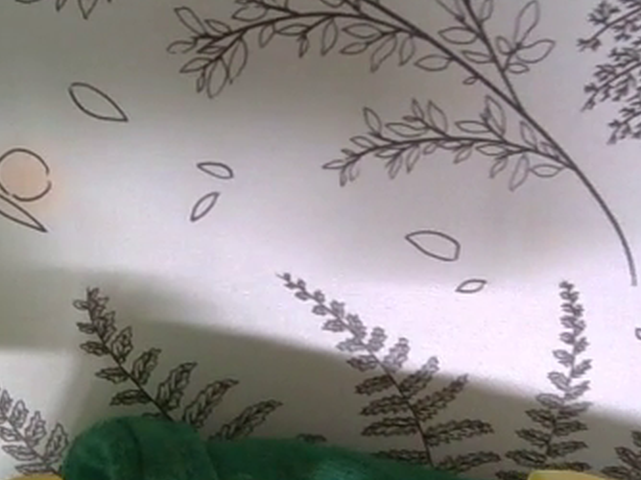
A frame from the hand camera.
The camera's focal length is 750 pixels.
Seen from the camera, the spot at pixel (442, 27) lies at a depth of 100 millimeters.
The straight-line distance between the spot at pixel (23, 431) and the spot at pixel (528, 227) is 82 millimeters.
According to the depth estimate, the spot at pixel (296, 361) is 115 millimeters from the camera.
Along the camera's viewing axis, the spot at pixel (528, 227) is 113 millimeters out.
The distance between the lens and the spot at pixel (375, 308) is 114 millimeters.
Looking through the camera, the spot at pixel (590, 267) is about 117 millimeters away.
